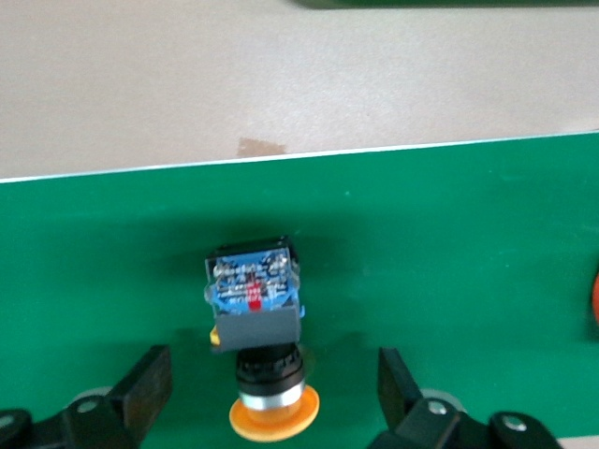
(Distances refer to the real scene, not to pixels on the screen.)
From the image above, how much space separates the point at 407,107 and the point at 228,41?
11.4 centimetres

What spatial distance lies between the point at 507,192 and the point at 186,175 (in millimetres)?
142

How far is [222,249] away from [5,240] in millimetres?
100

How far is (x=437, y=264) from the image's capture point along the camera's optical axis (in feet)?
0.538

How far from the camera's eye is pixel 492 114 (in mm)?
222

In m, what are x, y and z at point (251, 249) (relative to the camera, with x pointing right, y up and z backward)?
(-0.020, -0.009, -0.145)

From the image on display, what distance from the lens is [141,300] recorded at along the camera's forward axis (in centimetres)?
16.5

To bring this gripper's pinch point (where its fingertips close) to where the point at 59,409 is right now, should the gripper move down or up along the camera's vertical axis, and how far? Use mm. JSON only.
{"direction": "down", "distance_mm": 28}

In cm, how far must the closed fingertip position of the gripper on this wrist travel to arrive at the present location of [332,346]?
2.6

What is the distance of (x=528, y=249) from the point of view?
16.4 centimetres

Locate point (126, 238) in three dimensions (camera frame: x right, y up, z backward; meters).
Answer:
(-0.078, -0.005, -0.161)

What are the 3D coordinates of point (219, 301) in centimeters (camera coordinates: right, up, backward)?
(-3.2, -2.9, -13.9)

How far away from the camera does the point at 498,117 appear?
0.223 meters

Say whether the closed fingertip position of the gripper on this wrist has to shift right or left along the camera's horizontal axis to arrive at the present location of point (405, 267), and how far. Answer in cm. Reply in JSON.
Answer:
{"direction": "right", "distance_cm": 5.8}

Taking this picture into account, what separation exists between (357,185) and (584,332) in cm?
12.9

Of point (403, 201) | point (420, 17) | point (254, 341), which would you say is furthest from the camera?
point (420, 17)

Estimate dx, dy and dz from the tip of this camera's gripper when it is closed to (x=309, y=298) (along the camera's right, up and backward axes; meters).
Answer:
(0.014, 0.027, -0.002)

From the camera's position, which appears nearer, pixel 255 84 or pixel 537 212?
pixel 537 212

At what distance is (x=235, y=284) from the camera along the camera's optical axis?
139mm

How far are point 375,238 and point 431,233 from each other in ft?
0.083

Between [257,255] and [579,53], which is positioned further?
[579,53]

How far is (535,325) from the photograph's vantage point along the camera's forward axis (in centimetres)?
16.9

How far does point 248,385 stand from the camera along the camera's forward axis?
14.3 centimetres

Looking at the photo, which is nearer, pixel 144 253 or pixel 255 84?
pixel 144 253

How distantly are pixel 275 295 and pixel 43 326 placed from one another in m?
0.115

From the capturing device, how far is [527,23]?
8.45 inches

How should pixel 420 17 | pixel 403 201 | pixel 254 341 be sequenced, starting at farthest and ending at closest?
1. pixel 420 17
2. pixel 403 201
3. pixel 254 341
